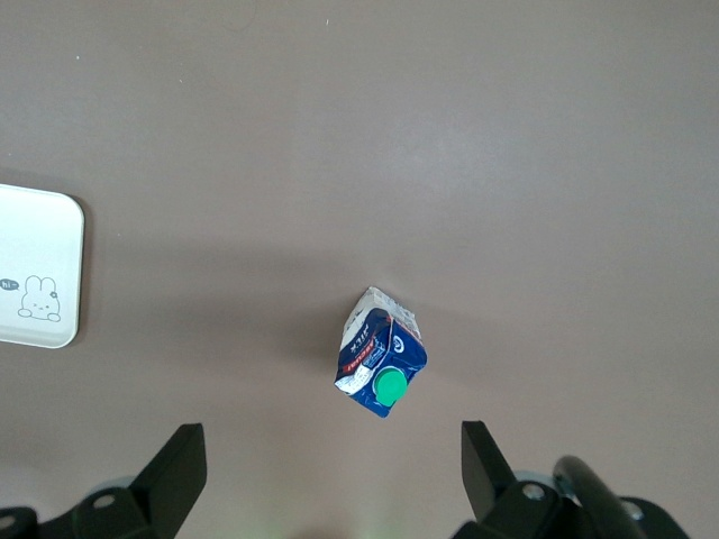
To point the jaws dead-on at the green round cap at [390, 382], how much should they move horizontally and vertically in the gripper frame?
right by 4.0 centimetres, then down by 7.7 centimetres
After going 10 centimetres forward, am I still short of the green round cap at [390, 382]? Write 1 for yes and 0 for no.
1
